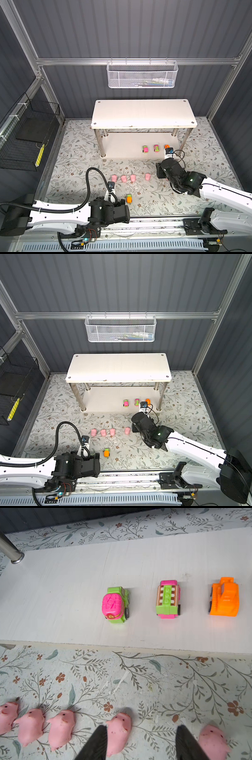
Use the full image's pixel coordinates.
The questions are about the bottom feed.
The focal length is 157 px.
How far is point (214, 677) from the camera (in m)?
0.228
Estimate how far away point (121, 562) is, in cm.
26.5
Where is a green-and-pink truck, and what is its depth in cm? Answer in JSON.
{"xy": [168, 599], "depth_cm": 17.7}
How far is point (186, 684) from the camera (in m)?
0.232
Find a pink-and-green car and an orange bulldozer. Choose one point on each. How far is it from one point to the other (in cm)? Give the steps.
Pink-and-green car: pixel (116, 607), depth: about 19.0 cm
Orange bulldozer: pixel (224, 597), depth: about 17.1 cm
Offset in the image plane: about 12.1 cm
Depth offset = 19.0 - 17.1 = 1.9 cm
Total distance = sqrt(offset in the image plane^2 + depth offset^2) = sqrt(12.1^2 + 1.9^2) = 12.2 cm
